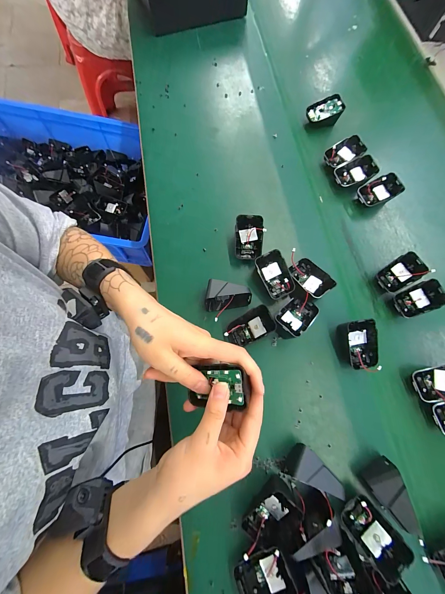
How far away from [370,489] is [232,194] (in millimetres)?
479

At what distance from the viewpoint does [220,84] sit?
49.9 cm

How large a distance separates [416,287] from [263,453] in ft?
1.14

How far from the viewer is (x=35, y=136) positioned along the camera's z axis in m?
0.77

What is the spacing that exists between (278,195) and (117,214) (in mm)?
430

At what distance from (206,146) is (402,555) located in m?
0.66

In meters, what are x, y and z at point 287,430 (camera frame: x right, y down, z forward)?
(0.091, 0.185, 0.326)

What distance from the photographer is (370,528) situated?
0.28 metres

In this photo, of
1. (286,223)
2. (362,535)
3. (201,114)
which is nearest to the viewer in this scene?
(362,535)

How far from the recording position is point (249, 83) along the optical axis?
503mm

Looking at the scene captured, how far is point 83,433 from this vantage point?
0.23 m

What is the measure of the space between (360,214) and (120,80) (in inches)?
59.08

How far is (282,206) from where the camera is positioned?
0.42 meters

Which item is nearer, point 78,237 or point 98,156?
point 78,237

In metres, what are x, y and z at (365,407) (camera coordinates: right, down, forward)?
(0.211, 0.161, 0.341)

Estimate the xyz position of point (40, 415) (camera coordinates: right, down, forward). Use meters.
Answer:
(-0.153, 0.100, 0.203)

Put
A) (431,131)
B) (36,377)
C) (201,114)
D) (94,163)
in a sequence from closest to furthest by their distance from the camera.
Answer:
(36,377) → (201,114) → (431,131) → (94,163)

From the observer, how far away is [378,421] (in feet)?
1.11

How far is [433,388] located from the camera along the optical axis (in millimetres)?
336

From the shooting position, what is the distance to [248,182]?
44.0 centimetres

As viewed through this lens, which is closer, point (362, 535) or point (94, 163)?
point (362, 535)

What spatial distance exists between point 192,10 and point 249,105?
11.14 inches
